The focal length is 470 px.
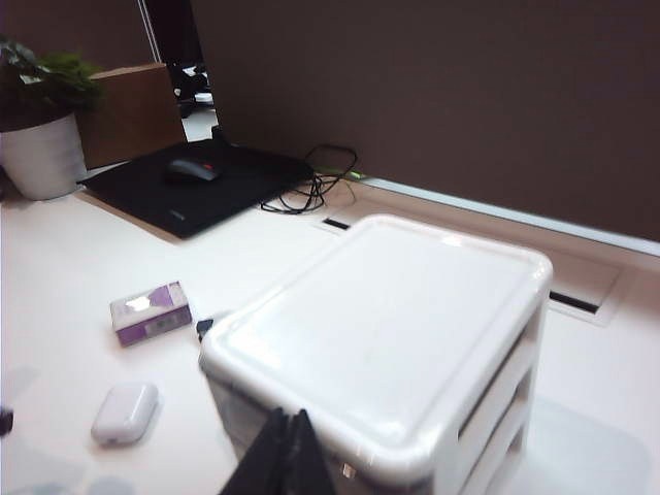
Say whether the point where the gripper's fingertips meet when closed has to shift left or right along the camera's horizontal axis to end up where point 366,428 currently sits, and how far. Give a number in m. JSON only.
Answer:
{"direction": "right", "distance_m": 0.021}

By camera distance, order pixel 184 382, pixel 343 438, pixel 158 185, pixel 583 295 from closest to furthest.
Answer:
pixel 343 438 → pixel 184 382 → pixel 583 295 → pixel 158 185

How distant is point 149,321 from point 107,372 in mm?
60

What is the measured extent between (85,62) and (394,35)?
604mm

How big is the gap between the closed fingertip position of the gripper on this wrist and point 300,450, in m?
0.011

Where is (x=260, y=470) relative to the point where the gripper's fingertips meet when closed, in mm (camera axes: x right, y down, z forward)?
(-4, 1, -16)

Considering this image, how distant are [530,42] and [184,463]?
0.516 meters

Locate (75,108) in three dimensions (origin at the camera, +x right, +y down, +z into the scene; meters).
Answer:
(-0.480, -0.253, 0.869)

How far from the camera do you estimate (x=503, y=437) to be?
28.6 centimetres

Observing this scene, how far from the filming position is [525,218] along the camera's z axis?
630 millimetres

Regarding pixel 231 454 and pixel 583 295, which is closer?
pixel 231 454

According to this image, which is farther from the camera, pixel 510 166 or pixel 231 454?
pixel 510 166

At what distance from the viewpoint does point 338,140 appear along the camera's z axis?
75.6cm

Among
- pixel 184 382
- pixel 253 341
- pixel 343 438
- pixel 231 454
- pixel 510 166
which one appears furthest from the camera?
pixel 510 166

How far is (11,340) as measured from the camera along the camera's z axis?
514 mm

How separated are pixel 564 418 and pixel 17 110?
911 millimetres

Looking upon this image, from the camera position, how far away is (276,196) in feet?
2.529

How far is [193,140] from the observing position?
1.093 metres

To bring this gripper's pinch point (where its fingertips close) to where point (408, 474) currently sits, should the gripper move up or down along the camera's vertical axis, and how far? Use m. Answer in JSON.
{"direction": "down", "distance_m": 0.046}

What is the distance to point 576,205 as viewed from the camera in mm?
551

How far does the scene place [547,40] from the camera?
0.484 m

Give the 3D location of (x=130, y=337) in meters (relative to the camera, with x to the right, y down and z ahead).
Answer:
(-0.210, 0.094, 0.482)

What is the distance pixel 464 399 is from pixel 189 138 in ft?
3.420

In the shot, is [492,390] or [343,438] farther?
[492,390]

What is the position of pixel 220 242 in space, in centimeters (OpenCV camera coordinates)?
(-16.2, -0.5, 65.7)

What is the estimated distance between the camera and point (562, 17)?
1.523ft

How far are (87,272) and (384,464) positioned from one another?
0.569m
